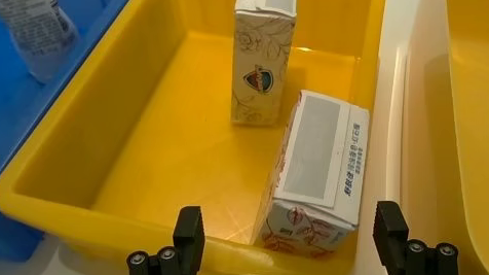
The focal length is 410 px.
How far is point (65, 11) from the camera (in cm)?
34.2
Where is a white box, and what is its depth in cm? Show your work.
Pixel: (266, 0)
Opposite edges: (234, 39), (291, 42)
Size in pixels = sqrt((291 - 234)^2 + (42 - 39)^2) = 57 px
Real size: about 3.3 cm
Depth = focal length * real size / size in pixels = 410 * 3.3 / 57 = 23.7 cm
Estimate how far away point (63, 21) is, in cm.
28.8
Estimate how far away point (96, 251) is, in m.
0.234
